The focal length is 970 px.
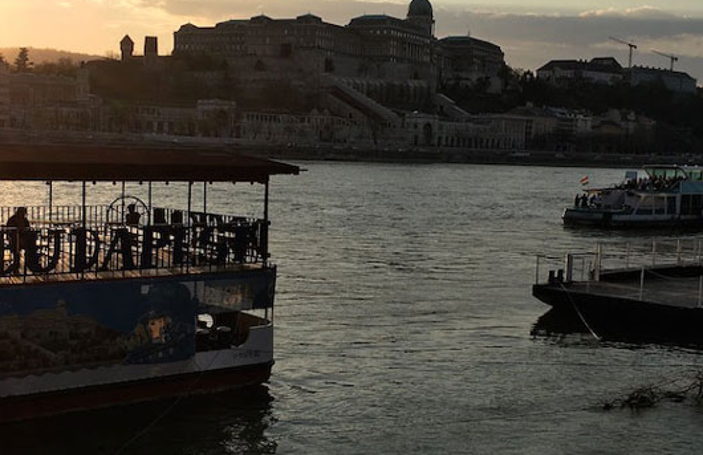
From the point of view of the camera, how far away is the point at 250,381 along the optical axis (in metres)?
19.5

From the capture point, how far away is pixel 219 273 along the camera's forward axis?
18.6 m

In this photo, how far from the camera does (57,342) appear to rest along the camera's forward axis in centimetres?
1671

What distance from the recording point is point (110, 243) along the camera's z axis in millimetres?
18070

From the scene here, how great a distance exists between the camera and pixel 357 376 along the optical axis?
72.2 feet

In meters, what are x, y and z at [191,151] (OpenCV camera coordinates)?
(-3.25, -1.54, 19.60)

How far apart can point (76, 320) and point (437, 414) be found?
23.8 ft

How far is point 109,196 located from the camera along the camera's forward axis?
78.2 meters

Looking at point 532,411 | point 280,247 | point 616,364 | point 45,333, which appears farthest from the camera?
point 280,247

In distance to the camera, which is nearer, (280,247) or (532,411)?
(532,411)

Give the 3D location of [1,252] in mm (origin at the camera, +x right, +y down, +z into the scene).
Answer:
(-6012, 433, 16640)

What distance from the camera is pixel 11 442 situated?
16.0 meters

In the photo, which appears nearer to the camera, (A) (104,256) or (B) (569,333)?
(A) (104,256)

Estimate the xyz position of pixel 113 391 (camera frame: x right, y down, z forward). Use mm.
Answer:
(-4269, 2945, 17463)

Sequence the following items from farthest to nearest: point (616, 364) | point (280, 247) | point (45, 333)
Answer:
point (280, 247) > point (616, 364) > point (45, 333)

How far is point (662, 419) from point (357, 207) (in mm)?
56584

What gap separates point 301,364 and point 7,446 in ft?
26.8

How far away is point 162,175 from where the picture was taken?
1801 centimetres

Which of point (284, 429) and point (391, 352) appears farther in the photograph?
point (391, 352)

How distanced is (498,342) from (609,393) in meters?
5.30

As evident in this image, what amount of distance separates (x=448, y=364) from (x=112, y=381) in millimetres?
9240

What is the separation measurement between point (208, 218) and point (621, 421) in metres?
9.39

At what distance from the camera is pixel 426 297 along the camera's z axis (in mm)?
33936
